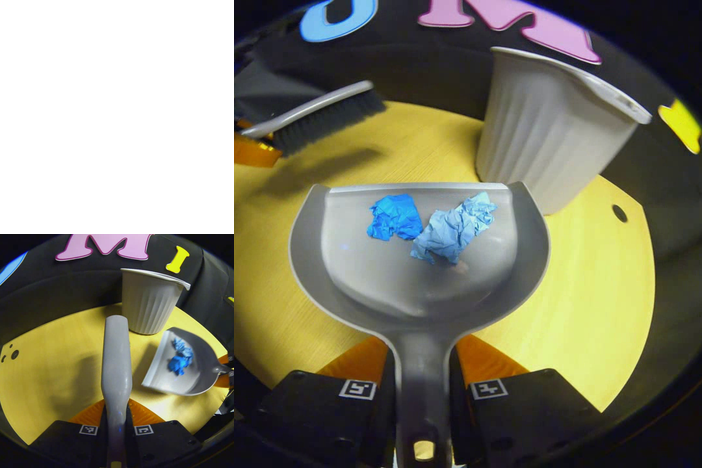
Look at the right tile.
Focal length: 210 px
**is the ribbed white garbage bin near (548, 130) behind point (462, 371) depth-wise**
Yes.

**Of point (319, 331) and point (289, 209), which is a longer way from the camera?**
Point (289, 209).

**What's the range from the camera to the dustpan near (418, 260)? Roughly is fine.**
About 167 millimetres.

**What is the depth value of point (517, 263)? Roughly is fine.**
About 174 millimetres.

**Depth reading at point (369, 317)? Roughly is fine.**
About 126 millimetres.

